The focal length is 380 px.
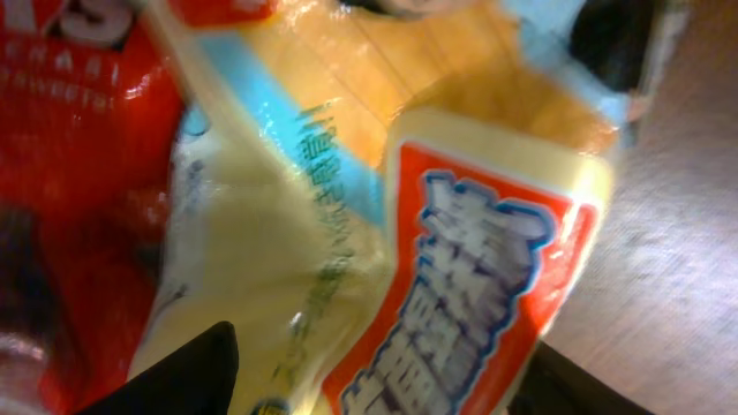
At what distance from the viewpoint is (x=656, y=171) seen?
121 millimetres

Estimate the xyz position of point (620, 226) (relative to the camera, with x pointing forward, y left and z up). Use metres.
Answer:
(0.126, -0.087, -0.007)

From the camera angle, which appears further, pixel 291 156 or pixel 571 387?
pixel 291 156

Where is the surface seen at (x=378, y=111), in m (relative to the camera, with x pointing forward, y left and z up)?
(0.116, -0.004, 0.029)

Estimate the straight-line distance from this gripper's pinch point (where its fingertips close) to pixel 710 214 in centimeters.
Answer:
12.3

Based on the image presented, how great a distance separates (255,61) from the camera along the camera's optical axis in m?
0.110

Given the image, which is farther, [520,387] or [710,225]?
[710,225]

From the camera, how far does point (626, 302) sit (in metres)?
0.132

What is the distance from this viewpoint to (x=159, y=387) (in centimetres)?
6.2

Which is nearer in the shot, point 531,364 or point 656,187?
point 531,364

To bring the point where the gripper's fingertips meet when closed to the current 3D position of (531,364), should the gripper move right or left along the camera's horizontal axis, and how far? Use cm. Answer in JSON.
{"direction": "right", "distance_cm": 3.4}

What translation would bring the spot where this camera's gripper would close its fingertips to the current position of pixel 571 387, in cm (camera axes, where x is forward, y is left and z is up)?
(-3.2, -3.5, 0.4)

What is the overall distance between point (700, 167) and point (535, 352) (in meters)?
0.096

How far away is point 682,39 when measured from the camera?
111 mm

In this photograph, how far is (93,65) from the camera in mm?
111

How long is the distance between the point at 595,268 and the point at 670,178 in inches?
1.47

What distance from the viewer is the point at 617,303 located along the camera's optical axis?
0.435ft

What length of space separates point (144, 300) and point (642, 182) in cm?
17.2

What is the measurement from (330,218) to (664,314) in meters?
0.124

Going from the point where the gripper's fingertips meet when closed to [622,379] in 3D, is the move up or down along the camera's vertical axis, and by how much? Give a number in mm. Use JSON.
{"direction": "down", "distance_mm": 31}

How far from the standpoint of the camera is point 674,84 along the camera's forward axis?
4.51 inches

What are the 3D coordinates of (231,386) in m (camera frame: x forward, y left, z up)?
(0.091, 0.033, -0.044)

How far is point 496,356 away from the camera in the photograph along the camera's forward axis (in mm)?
81

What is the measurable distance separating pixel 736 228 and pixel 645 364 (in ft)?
0.187
